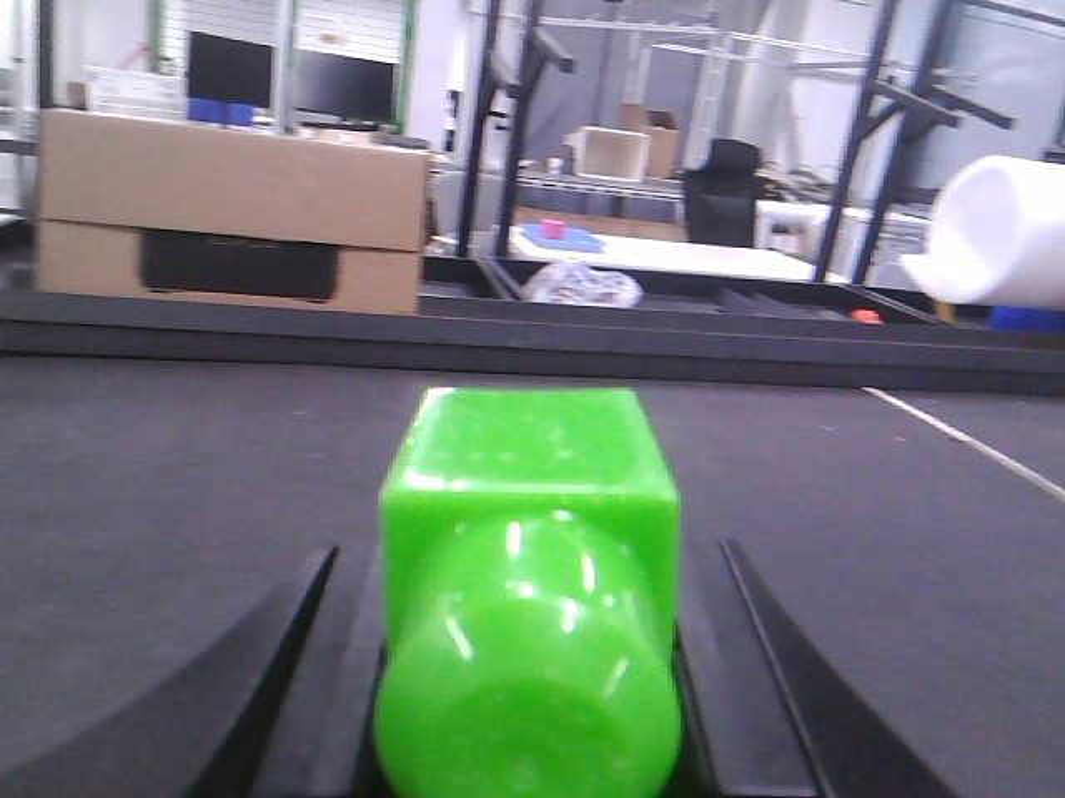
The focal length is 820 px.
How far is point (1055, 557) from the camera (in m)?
0.816
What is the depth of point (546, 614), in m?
0.082
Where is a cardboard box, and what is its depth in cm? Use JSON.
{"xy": [232, 208], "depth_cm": 99.4}
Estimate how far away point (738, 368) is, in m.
1.205
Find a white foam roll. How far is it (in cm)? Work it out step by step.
Location: (997, 225)
Endpoints: (981, 303), (990, 156)
Span in the image = sqrt((990 - 981)^2 + (303 - 156)^2) = 147 px
Actual span ≈ 30.6 cm
Depth = focal length * actual span / span in the image = 820 * 30.6 / 147 = 170.7 cm
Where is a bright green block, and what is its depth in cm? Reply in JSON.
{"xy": [528, 501], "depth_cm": 9.5}
